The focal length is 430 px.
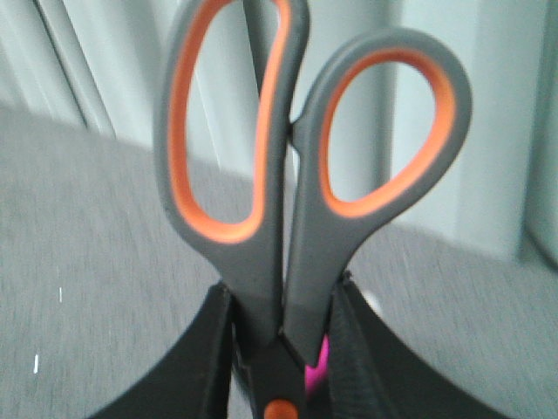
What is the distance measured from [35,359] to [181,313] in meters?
0.125

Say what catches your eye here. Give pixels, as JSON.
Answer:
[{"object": "scissors", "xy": [288, 175]}]

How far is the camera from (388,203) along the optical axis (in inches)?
4.76

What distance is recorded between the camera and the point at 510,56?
1.063 feet

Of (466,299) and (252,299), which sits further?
(466,299)

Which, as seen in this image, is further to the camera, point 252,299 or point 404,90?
point 404,90

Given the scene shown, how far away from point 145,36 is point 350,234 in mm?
498

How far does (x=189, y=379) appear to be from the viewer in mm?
71

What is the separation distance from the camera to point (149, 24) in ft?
1.731

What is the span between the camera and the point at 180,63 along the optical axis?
0.352ft

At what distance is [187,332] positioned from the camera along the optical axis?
8.7cm

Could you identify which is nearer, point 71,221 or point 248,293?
point 248,293

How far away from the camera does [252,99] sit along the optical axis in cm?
48.3

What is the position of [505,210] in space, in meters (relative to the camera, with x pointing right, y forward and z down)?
(0.211, 0.407, 0.010)

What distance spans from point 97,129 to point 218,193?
26.3cm

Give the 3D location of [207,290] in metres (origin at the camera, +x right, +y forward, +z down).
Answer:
(-0.073, 0.413, 0.087)

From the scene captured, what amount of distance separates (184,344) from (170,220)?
0.040 metres

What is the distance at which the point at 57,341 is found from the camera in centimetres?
37.9
